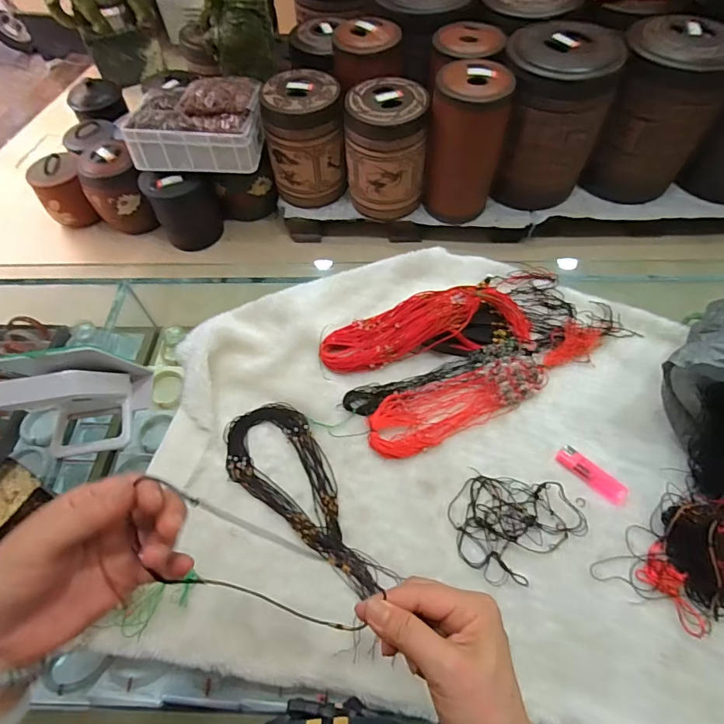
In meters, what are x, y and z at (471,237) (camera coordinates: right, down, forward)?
(0.456, -0.517, 1.900)

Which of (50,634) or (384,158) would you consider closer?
(50,634)

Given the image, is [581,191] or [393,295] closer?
[393,295]

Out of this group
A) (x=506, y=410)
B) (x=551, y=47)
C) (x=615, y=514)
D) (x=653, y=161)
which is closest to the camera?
(x=615, y=514)

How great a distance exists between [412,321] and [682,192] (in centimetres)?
171.5

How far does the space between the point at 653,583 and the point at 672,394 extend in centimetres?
20.1

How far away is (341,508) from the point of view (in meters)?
0.52

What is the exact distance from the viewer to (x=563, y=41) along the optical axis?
1.42m

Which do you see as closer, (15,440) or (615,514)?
(615,514)

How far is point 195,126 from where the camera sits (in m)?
1.60

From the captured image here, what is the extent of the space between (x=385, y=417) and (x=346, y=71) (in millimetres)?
1587

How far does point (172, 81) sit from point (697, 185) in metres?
2.35

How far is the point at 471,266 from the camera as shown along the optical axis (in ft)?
2.28

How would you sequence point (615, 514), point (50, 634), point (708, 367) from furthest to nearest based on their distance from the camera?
1. point (615, 514)
2. point (708, 367)
3. point (50, 634)

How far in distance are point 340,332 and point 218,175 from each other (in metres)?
1.48

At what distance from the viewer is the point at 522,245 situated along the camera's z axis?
187.9 cm

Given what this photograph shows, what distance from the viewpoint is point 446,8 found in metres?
1.73

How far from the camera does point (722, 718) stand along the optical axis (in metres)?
0.41

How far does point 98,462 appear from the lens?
67.0 centimetres

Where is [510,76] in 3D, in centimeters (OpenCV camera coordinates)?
(46.0, -88.2, 141.5)

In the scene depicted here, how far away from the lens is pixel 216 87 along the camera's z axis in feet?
5.17

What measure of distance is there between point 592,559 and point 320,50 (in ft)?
6.96

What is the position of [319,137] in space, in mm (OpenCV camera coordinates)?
(-152, -803, 1641)
